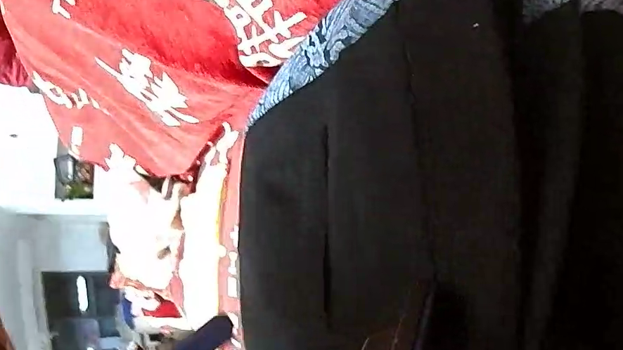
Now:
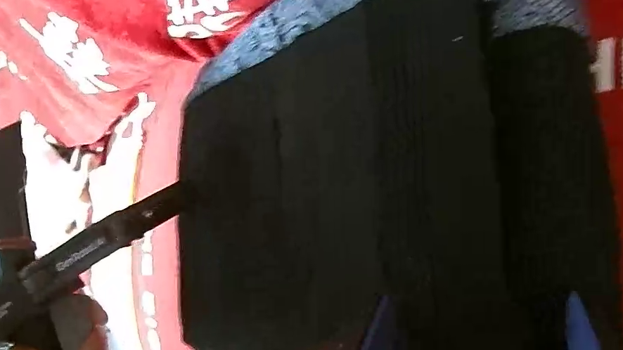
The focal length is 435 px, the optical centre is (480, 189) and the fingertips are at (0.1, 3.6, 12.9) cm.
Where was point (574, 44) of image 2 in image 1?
[622, 28]
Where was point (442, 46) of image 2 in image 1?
[463, 38]
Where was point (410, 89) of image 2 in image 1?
[439, 97]
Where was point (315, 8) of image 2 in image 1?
[353, 19]
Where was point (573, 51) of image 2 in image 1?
[620, 36]
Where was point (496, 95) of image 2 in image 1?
[523, 84]
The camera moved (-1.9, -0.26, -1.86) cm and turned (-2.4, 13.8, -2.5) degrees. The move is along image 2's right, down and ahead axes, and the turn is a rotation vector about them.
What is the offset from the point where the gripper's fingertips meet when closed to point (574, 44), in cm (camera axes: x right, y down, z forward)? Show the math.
Match in image 1: (622, 28)
Lens distortion: too large to triangulate
Depth by eye: about 15.2 cm
Right of the camera: about 3.5 cm
Down from the camera: about -5.4 cm
Offset = (right, down, depth) - fingertips = (3.5, -5.4, 15.2) - (0.1, 3.6, 12.9) = (3.4, -9.0, 2.3) cm
Between the fingers? no
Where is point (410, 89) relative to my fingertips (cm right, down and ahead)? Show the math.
Match in image 1: (439, 97)
Lens distortion: small
Corrected for the turn = (439, 97) rotated by (2.4, -13.8, 2.5) degrees = (333, 68)
Disparity in x = 333 - 410 = -77 px
Pixels from centre = 333 - 480 = -147 px
Depth = (focal length * move right - pixels from centre * move ahead) / disparity = (435 * (-1.9) - (-147) * (-1.86)) / (-77) = (-826.5 - 273.42) / (-77) = -1099.92 / (-77) = 14.3 cm
Right of the camera = (x - centre x) * depth / focal length = (410 - 480) * 14.3 / 435 = -2.3 cm
Down from the camera = (y - centre y) * depth / focal length = (89 - 189) * 14.3 / 435 = -3.3 cm
Offset = (right, down, depth) - fingertips = (-2.3, -3.3, 14.3) - (0.1, 3.6, 12.9) = (-2.4, -6.9, 1.4) cm
Between the fingers? no
